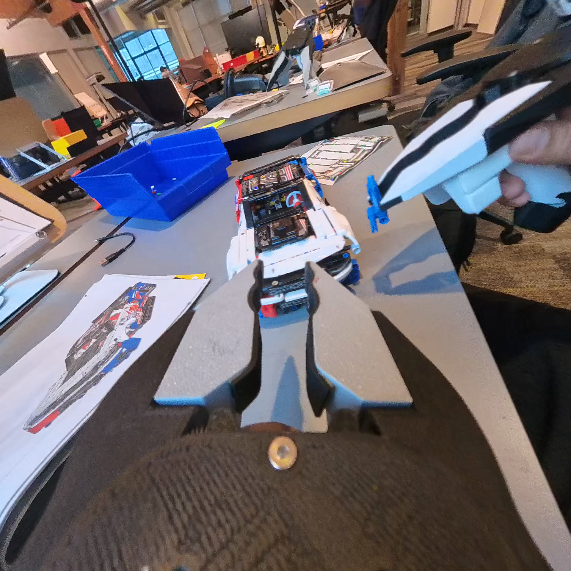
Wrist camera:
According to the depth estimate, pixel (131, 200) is 0.47 m from the camera.
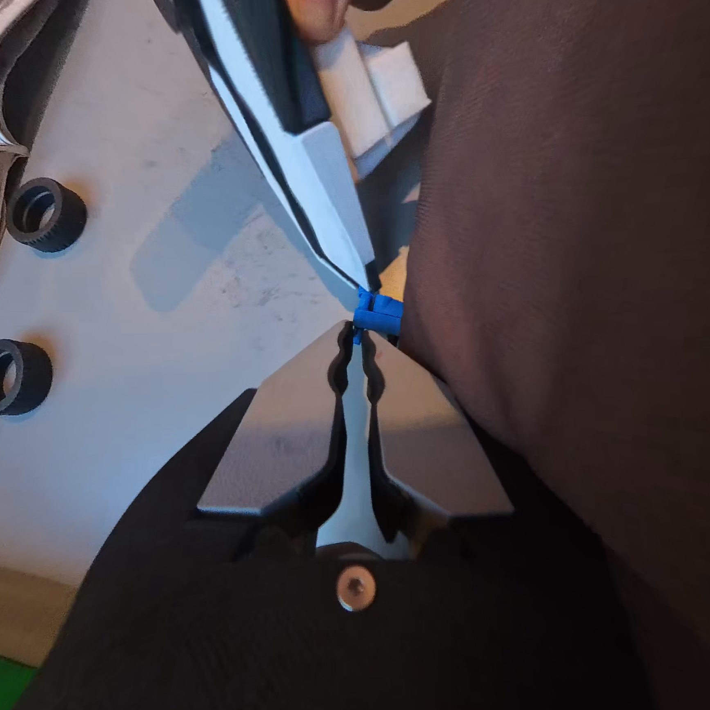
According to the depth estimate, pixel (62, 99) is 0.23 m from the camera.
